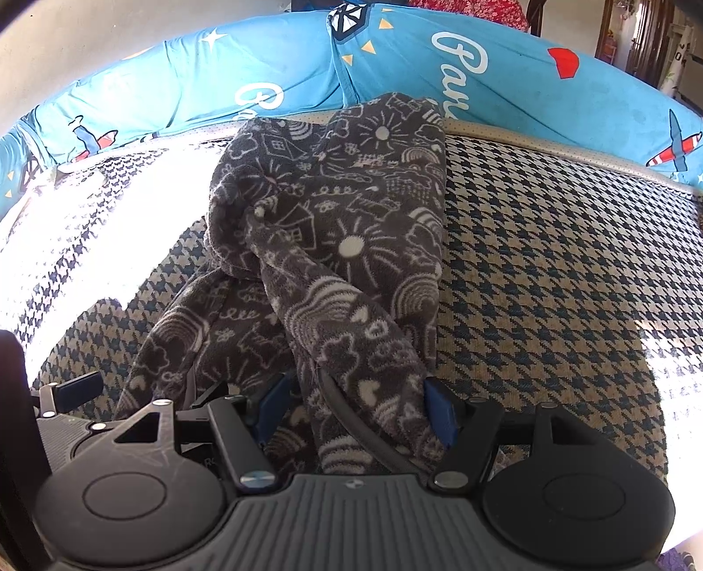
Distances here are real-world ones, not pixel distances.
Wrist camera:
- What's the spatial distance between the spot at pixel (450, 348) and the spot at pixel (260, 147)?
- 228 mm
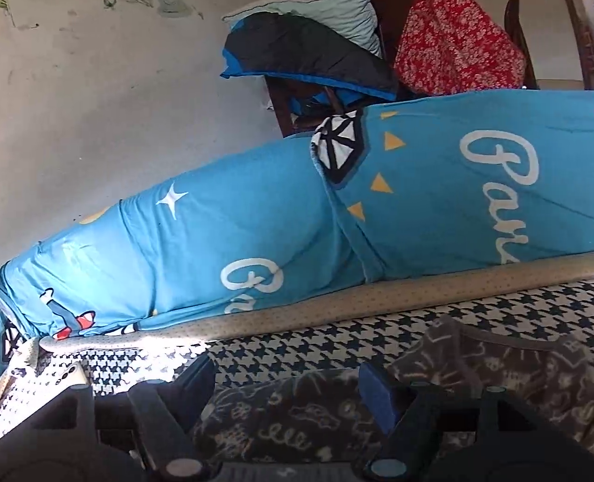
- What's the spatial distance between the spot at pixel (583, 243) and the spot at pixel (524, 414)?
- 333 mm
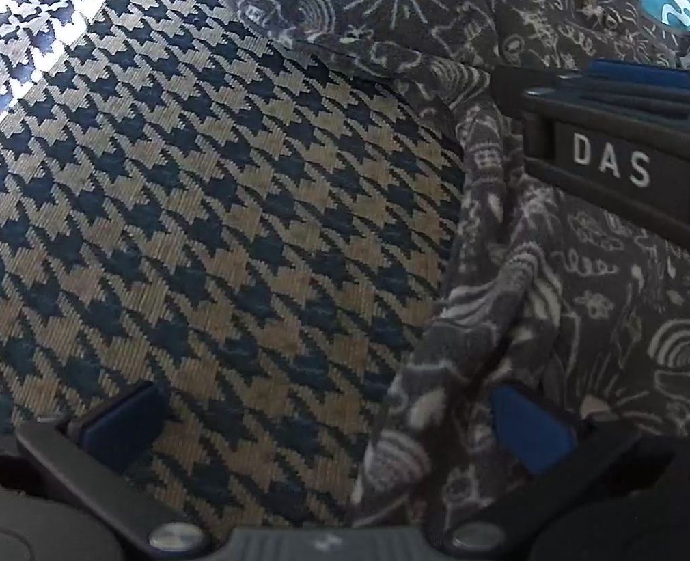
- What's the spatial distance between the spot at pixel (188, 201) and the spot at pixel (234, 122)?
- 50 mm
